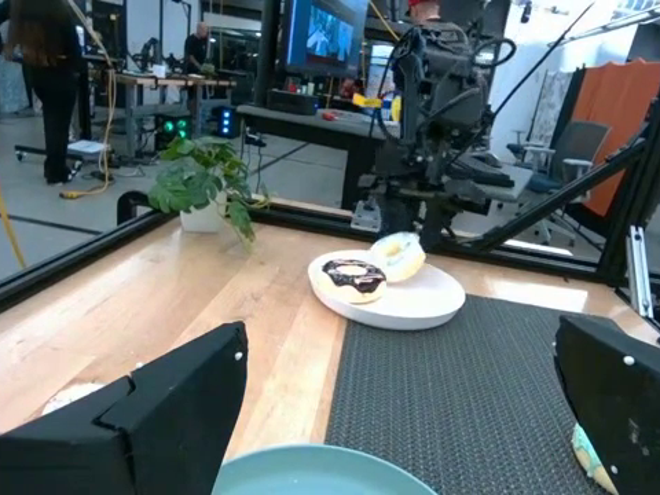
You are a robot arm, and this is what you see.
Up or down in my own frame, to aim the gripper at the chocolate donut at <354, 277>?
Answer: down
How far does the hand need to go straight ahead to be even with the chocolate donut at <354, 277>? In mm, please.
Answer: about 388 millimeters
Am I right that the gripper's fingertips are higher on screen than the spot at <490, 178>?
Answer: no
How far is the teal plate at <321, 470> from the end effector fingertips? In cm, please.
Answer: about 21.3 centimeters
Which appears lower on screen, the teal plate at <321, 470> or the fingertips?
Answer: the teal plate at <321, 470>
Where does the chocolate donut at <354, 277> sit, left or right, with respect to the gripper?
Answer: left
